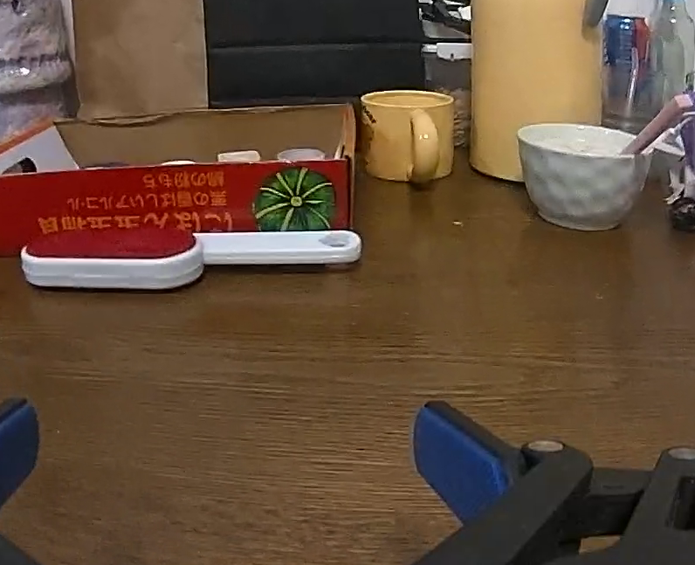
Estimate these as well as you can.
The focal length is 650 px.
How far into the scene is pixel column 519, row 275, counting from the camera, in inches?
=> 17.0 in
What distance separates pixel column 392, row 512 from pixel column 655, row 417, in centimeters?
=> 14.1 cm
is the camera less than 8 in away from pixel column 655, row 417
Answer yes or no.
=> no
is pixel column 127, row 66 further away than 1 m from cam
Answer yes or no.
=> no
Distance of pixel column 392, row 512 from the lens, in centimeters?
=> 24.1 cm
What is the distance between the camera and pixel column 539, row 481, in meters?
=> 0.084 m
